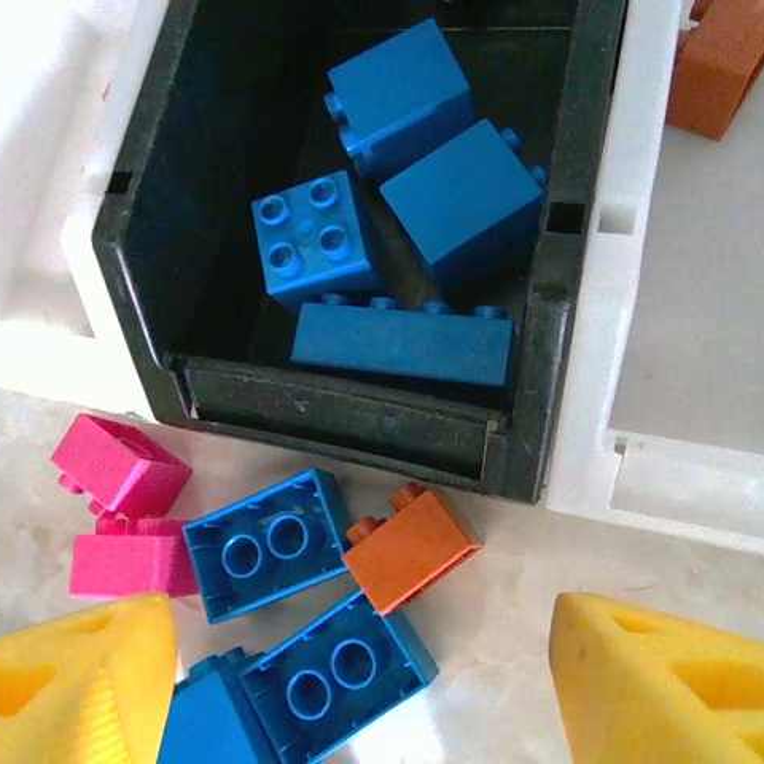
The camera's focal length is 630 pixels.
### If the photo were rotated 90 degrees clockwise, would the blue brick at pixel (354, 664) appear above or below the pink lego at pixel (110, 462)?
below

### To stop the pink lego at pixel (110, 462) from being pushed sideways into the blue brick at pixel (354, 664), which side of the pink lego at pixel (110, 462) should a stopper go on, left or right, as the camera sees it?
right

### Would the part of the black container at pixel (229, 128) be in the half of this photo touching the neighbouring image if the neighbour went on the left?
yes

